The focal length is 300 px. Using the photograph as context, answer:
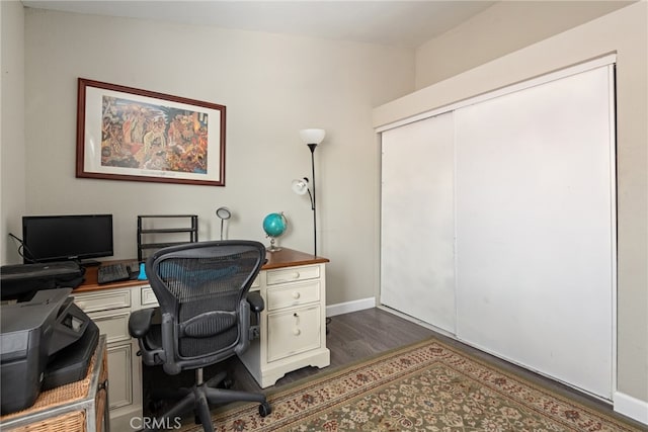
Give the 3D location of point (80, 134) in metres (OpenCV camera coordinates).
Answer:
(-1.66, -0.56, 2.08)

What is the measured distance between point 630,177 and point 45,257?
3362mm

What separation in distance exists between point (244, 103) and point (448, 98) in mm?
1811

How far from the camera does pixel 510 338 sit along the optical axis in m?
2.33

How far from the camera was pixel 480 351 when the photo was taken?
2.51 m

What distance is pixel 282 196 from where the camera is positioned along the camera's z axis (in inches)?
117

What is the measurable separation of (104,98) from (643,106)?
3.34 m

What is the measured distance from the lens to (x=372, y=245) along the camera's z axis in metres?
3.54

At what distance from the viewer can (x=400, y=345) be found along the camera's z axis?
2.59m

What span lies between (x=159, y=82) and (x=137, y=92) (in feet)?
0.63

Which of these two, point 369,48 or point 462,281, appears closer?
point 462,281

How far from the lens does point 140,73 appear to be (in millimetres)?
2293

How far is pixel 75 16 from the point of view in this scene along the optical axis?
207 cm

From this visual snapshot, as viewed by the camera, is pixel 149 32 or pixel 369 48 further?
pixel 369 48

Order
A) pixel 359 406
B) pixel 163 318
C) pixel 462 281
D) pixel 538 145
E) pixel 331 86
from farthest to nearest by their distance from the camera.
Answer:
pixel 331 86
pixel 462 281
pixel 538 145
pixel 359 406
pixel 163 318

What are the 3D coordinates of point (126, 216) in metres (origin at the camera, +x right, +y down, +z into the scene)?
(-1.46, 0.00, 2.24)

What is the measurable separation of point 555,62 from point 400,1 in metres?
1.38

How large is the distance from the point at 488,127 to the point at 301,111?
1.70 meters

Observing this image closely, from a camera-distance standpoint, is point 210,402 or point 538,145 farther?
point 538,145

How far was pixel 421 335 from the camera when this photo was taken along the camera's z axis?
9.20 ft

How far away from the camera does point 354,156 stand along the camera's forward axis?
11.2 ft

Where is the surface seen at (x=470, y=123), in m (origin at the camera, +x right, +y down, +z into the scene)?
(1.24, -0.78, 2.57)

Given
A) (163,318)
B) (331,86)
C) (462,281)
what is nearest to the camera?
(163,318)
